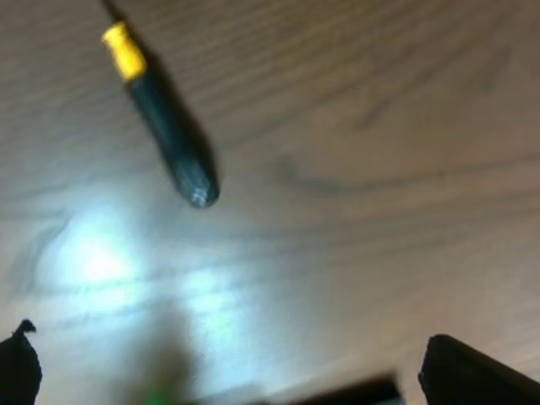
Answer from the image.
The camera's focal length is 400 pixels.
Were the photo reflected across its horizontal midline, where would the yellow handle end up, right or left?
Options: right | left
left

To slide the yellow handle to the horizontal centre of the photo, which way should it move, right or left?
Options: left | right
right

